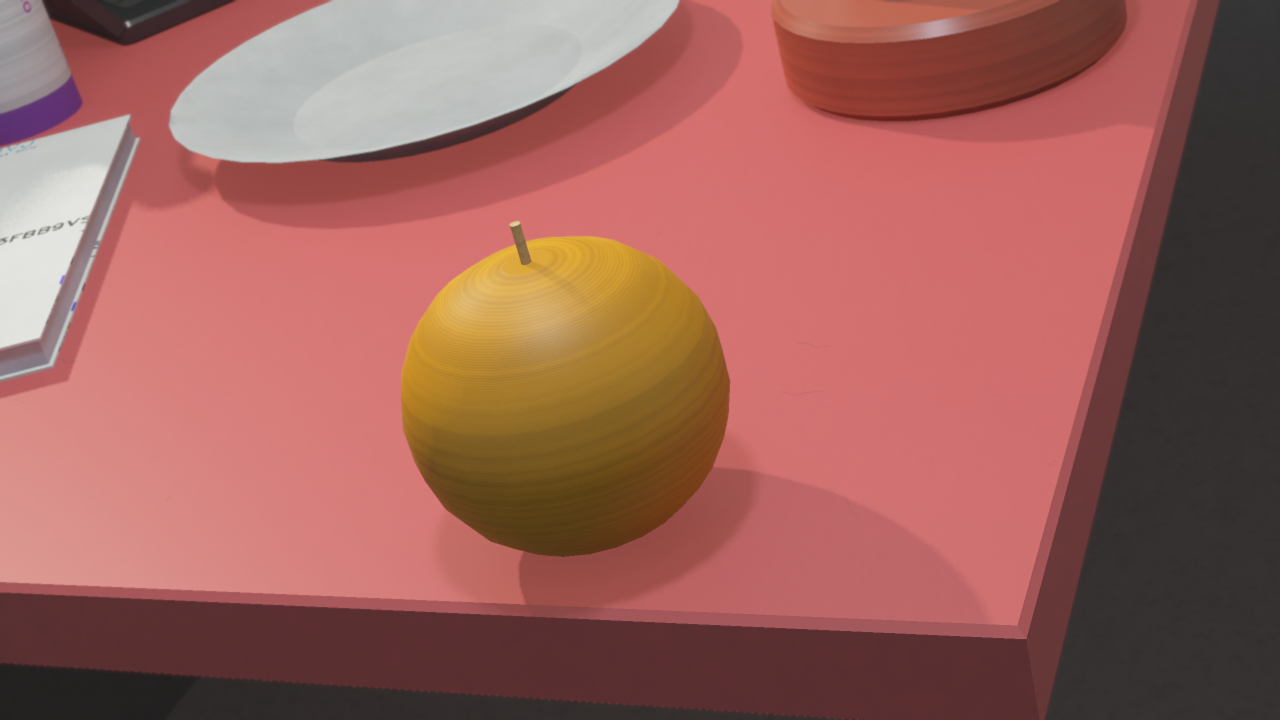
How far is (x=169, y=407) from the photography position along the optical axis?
569 millimetres

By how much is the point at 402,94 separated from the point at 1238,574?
2.653 feet

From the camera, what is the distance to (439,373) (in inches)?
16.29

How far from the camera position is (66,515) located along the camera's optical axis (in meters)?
0.525

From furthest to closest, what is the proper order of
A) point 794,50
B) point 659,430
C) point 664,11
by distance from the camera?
point 664,11
point 794,50
point 659,430

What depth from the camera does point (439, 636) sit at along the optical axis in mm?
448

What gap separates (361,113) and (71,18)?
303mm

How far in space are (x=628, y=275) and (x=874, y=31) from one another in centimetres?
22.8

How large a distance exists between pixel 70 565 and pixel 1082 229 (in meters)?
0.302

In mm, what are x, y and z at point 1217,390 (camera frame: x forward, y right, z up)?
(1516, 481, -25)

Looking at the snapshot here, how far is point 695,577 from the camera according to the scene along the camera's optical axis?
1.403ft

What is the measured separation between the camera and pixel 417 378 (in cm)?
42.1

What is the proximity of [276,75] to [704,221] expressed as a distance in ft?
0.931

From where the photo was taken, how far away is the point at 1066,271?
0.511 metres

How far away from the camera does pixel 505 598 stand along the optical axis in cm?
43.8

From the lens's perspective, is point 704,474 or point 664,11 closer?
point 704,474

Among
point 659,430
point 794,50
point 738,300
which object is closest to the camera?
point 659,430

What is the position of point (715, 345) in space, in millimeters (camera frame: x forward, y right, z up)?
(430, 18, 3)

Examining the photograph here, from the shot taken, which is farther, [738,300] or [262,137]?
[262,137]

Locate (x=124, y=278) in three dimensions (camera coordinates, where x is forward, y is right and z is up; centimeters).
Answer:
(66.9, -19.0, 3.0)

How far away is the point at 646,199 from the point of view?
0.621 meters

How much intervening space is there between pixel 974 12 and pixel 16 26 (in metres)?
0.456
